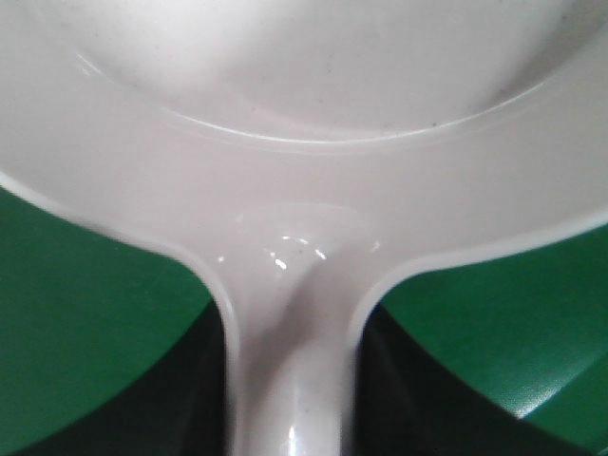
1. Tell me how far into the scene the surface at (553, 35) sits, measured from the camera. Report lengths in inches.
Around 4.2 in.
2. Please compute the straight-line distance between the surface at (382, 180) and the surface at (349, 343). Report lengths in inches.
Around 1.8 in.
3. From the camera, how far is the surface at (382, 180) (inches)?
Around 4.7 in.
